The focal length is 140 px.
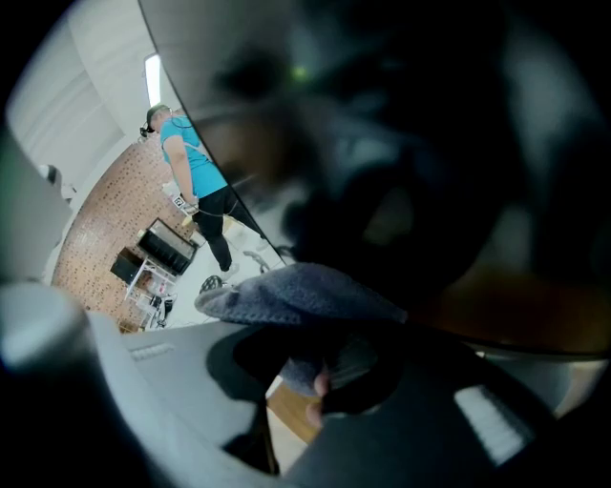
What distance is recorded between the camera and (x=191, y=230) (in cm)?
260.5

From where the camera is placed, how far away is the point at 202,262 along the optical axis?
2.16 m

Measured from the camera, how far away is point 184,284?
202.8 centimetres

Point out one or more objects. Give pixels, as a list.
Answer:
- grey-blue cloth [304, 290]
